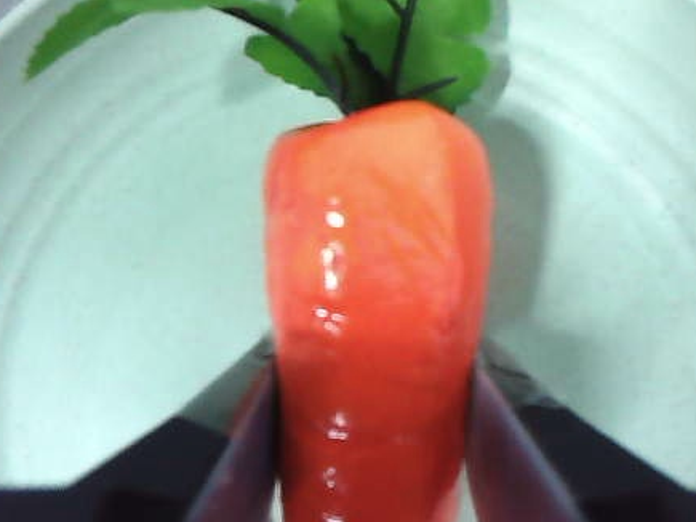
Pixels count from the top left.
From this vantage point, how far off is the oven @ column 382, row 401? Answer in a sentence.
I can't tell, because I don't see any oven.

